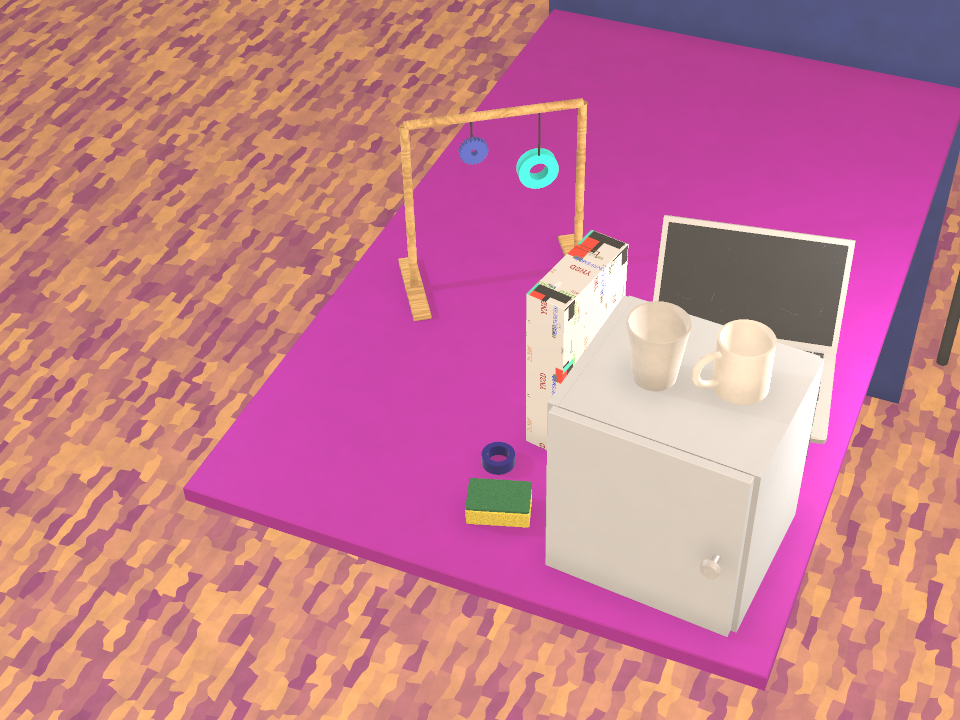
depth to the sponge @ x=499, y=502 (cm): 211
direct distance the sponge @ x=499, y=502–pixel x=689, y=596 (cm): 31
the mug @ x=740, y=362 z distance from camera (cm): 182
pixel x=739, y=169 camera distance (cm): 276
pixel x=510, y=524 distance from lens (cm): 212
direct distance the mug @ x=740, y=362–pixel x=739, y=169 (cm): 102
pixel x=747, y=577 distance from lens (cm): 192
pixel x=931, y=310 distance from lens (cm): 378
